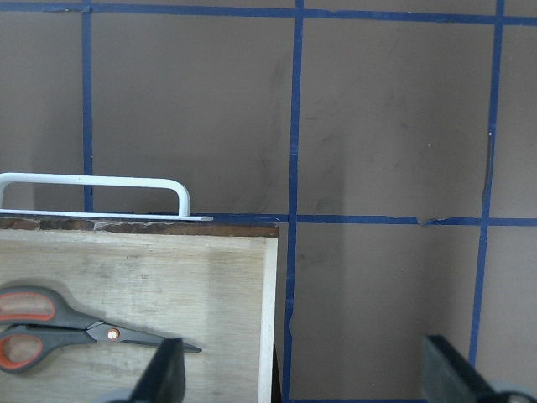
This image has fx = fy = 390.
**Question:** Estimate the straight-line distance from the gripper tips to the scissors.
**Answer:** About 29.8 cm.

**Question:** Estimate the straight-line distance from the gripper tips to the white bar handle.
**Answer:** About 28.9 cm.

